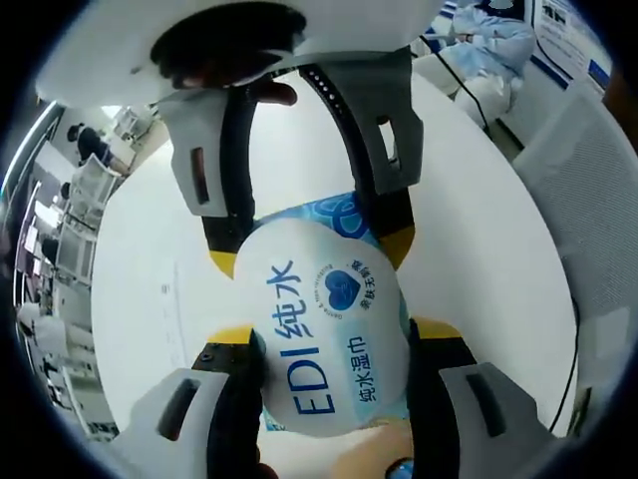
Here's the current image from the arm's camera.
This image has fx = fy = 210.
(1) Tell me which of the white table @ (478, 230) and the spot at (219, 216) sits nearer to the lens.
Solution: The spot at (219, 216)
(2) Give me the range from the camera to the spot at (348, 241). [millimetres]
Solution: Approximately 92 millimetres
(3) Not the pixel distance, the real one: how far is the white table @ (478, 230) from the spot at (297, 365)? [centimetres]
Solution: Approximately 24.6 centimetres
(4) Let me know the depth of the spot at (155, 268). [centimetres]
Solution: Approximately 29.5 centimetres
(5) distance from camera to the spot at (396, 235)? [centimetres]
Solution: Approximately 9.9 centimetres
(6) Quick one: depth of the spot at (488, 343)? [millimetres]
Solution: Approximately 161 millimetres
